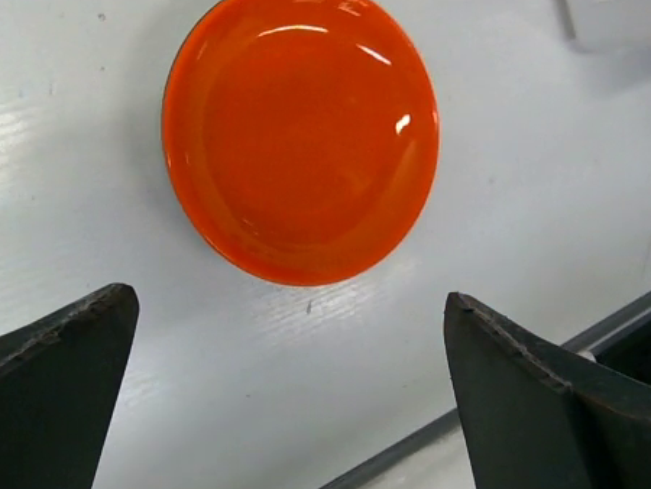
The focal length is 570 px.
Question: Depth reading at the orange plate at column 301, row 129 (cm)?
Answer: 29.1

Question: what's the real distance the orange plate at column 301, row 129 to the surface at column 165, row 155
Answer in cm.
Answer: 7.4

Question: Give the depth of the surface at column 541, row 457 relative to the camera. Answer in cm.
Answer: 8.8

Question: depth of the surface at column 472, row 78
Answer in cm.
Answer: 34.8

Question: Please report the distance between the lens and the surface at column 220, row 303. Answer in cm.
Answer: 29.2

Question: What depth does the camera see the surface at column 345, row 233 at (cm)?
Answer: 30.7

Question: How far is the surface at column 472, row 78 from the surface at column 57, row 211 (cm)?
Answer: 24.7

